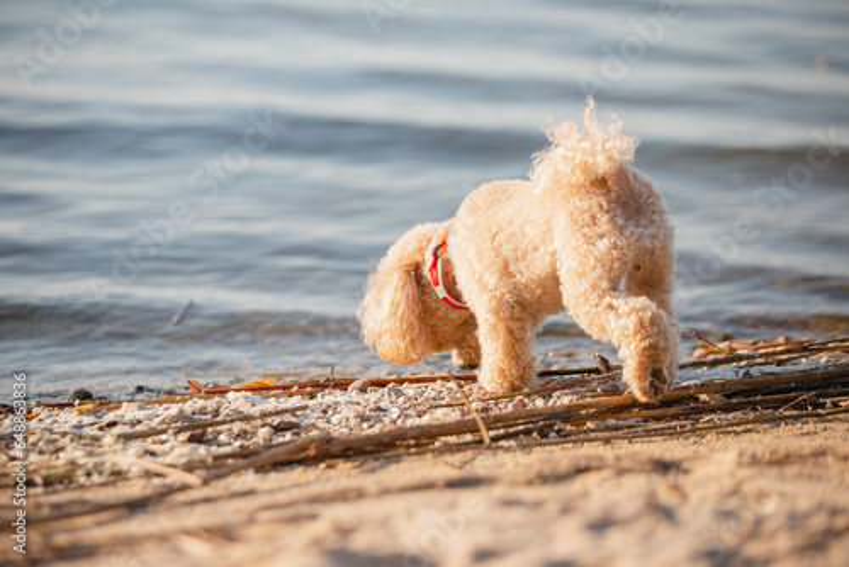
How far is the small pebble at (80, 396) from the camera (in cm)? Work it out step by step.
Edge pixels: (67, 399), (93, 396)
True span ≈ 16.6 cm
Apparent span = √((93 − 67)² + (399 − 396)²) = 26 px
Focal length ≈ 830 px
Depth = focal length × true span / apparent span = 830 × 16.6 / 26 = 529.9 cm
